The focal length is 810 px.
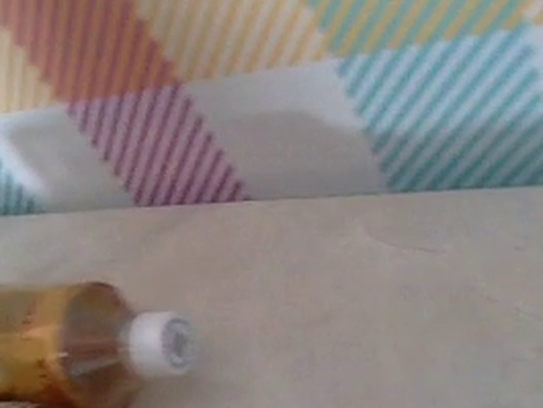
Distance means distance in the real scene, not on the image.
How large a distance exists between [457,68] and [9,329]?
0.24 metres

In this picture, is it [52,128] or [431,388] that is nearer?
[431,388]

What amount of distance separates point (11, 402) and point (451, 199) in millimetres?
232

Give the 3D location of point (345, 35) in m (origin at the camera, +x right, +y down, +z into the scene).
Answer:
(0.033, -0.074, 0.373)

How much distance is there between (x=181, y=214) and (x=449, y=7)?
0.682 feet

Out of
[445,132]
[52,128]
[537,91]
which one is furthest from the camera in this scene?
[52,128]

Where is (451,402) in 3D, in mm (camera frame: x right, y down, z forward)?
(73, 81, 321)

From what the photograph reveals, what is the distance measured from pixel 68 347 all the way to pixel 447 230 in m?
0.19

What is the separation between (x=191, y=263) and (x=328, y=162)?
94mm

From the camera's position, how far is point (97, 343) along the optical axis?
1.222ft

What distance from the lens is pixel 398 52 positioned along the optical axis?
370 millimetres

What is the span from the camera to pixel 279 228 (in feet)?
1.44

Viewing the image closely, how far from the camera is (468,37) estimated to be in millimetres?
352

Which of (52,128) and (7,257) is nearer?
(52,128)

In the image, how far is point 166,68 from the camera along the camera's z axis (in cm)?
42.5

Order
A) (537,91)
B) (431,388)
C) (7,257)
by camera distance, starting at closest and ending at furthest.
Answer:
(431,388)
(537,91)
(7,257)

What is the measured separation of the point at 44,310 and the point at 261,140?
149 millimetres

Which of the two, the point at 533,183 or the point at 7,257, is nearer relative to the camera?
the point at 533,183

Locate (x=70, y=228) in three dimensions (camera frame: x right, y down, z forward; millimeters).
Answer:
(-131, 17, 525)

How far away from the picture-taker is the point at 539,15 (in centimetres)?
33.5

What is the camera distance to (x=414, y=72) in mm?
374

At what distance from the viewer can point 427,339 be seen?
1.141 ft

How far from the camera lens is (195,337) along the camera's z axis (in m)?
0.41
